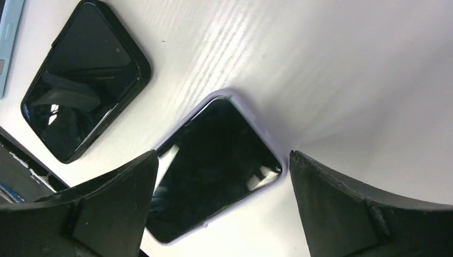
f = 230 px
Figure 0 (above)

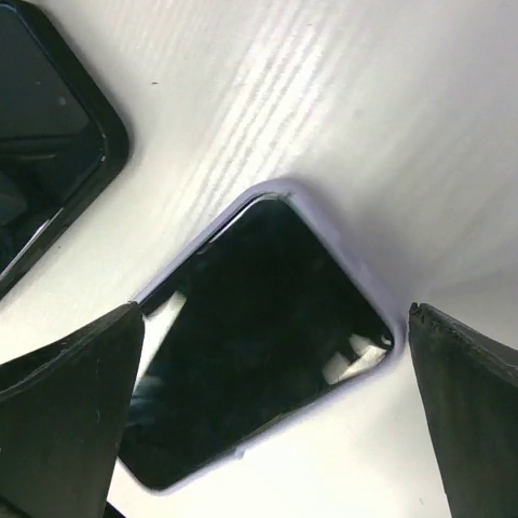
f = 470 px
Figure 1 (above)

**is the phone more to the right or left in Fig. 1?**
left

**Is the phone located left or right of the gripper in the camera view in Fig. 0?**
left

